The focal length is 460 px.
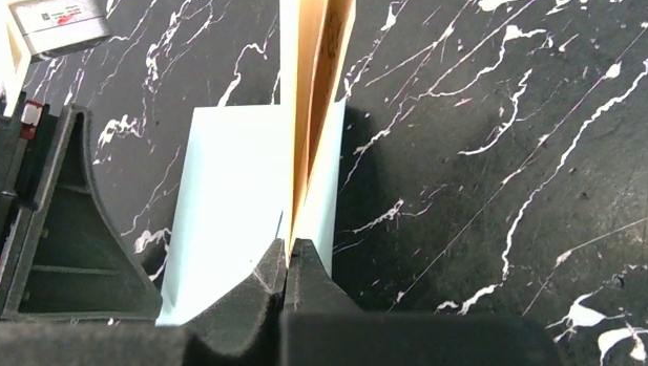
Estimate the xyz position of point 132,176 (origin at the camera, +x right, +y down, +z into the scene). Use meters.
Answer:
(-0.137, -0.005, 0.323)

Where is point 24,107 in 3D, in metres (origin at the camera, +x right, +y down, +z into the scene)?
(-0.137, -0.035, 0.205)

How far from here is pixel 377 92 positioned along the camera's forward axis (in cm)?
21.2

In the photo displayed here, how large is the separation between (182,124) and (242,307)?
0.234m

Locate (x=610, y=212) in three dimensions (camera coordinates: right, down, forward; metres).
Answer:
(0.094, 0.010, 0.149)

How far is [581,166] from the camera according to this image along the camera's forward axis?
0.515ft

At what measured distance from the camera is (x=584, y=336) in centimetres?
14.7

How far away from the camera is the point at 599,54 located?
16.0cm

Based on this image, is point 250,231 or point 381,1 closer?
point 381,1

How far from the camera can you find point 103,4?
0.398m

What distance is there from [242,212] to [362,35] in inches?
4.40

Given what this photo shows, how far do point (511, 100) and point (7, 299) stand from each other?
22.6cm

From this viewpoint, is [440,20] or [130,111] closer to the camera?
[440,20]

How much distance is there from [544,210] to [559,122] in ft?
0.105

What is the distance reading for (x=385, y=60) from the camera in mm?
212

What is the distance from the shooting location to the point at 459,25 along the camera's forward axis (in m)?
0.193

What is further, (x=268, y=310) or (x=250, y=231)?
(x=250, y=231)

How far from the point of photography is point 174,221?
284 millimetres

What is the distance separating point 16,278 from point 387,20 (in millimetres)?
204

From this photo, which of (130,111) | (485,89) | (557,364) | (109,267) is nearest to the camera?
(557,364)

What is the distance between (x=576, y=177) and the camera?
0.157 metres

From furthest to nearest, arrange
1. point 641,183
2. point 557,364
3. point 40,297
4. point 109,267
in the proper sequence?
point 109,267 > point 40,297 > point 641,183 > point 557,364

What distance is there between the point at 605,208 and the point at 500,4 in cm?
8.9
